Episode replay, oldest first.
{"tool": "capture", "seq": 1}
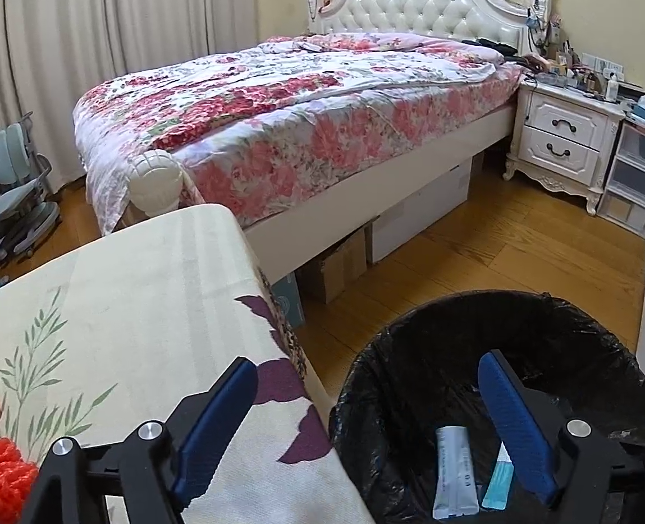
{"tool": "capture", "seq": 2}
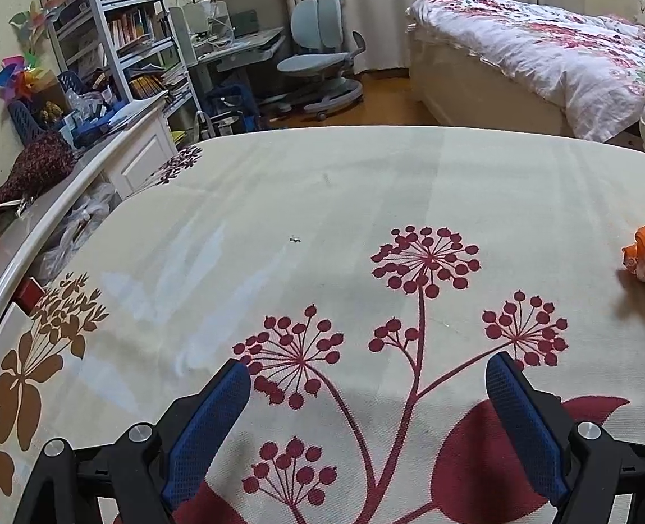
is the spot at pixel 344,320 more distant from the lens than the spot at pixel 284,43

nope

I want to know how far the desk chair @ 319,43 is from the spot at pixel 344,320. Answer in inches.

93

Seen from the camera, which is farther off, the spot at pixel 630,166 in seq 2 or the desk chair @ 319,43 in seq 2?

desk chair @ 319,43 in seq 2

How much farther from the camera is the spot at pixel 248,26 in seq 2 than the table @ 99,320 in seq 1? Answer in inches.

76

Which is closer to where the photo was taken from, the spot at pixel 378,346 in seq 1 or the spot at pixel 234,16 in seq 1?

spot at pixel 378,346 in seq 1

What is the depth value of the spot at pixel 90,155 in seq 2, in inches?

29

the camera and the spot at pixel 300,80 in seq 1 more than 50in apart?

nope

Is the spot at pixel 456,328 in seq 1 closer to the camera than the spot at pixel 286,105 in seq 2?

yep

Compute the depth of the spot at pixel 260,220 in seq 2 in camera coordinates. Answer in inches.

9

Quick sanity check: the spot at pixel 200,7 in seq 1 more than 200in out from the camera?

nope

